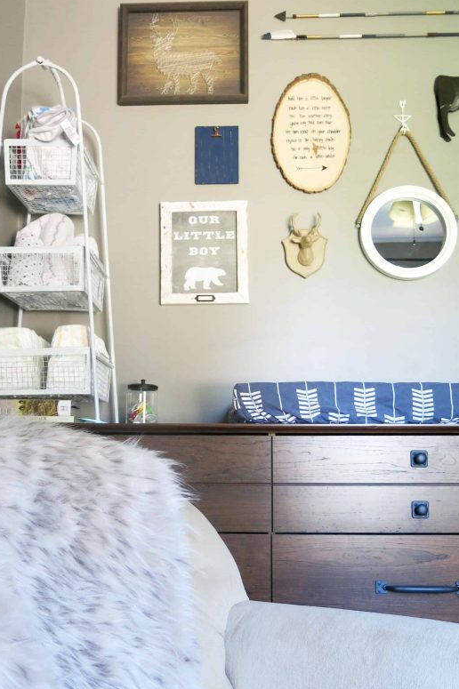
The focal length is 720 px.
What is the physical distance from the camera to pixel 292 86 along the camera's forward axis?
2.94 meters

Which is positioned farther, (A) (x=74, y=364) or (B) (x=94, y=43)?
(B) (x=94, y=43)

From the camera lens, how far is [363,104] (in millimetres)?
2942

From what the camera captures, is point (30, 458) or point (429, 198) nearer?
point (30, 458)

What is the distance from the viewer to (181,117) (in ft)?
9.63

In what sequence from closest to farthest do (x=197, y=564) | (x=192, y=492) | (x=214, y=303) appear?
(x=197, y=564), (x=192, y=492), (x=214, y=303)

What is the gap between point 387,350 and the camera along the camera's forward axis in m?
2.78

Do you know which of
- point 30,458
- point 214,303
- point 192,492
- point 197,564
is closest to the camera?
point 30,458

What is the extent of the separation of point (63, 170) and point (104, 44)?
2.83 ft

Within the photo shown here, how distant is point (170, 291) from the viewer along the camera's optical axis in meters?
2.83

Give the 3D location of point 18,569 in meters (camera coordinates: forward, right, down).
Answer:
(0.85, -0.25, 0.27)

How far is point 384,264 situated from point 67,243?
120cm

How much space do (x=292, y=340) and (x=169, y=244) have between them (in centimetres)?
61

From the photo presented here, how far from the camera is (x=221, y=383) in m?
2.77

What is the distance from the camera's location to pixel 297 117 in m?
2.92

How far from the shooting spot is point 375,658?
106cm

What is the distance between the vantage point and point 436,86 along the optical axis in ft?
9.59

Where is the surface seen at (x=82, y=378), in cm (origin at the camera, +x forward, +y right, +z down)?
(229, -47, 11)

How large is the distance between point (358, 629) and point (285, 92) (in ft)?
7.71

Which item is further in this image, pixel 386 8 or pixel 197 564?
pixel 386 8

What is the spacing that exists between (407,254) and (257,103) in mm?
856

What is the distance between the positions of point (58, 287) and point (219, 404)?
0.77 metres

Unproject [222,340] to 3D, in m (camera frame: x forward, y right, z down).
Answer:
(2.80, -0.03, -0.01)
